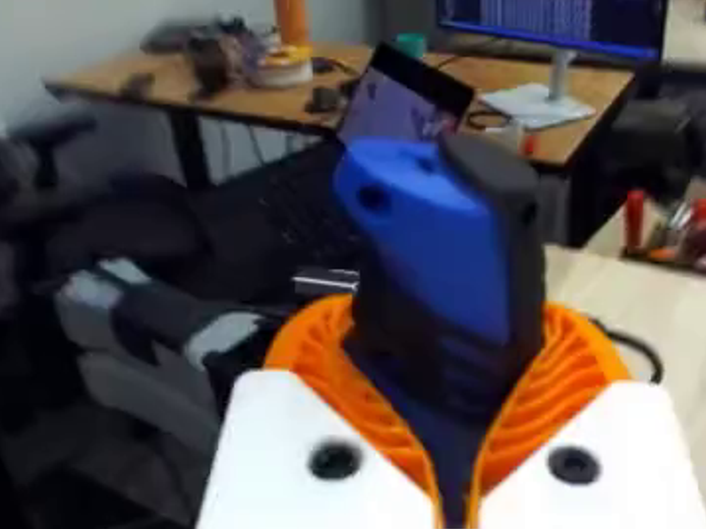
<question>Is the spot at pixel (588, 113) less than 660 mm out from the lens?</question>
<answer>Nope</answer>
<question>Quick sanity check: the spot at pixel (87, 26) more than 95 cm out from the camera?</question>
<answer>Yep</answer>
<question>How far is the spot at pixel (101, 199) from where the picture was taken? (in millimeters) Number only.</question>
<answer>1755</answer>
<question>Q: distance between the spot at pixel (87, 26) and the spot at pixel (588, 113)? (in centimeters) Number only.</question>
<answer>161.2</answer>
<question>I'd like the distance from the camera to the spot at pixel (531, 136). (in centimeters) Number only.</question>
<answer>151.5</answer>
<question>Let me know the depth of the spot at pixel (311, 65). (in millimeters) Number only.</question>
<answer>2091</answer>
